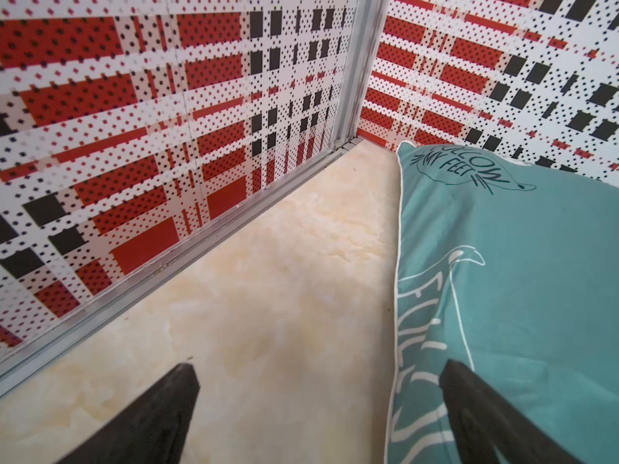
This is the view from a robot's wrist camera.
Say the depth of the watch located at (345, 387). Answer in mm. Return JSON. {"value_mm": null}
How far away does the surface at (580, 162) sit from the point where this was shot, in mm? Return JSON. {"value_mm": 386}
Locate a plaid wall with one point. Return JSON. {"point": [103, 161]}
